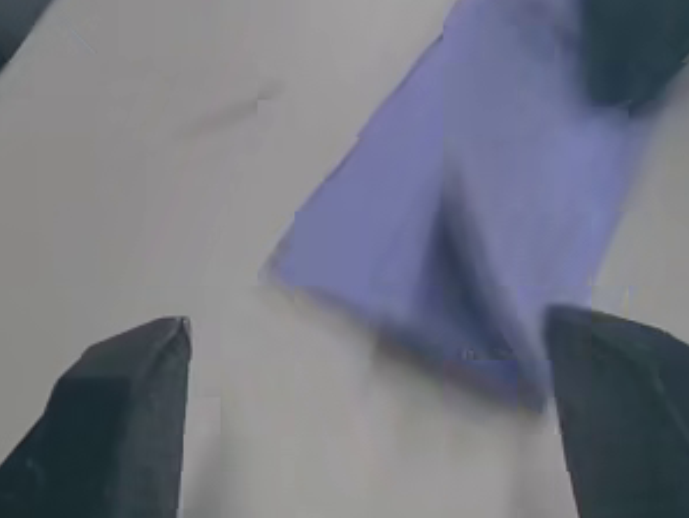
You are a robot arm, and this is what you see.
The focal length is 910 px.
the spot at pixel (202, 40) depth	0.165 metres.
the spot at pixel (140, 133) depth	0.154 metres.
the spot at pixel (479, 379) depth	0.136 metres.
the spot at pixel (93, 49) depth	0.162 metres.
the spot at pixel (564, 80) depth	0.169 metres.
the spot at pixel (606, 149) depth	0.162 metres.
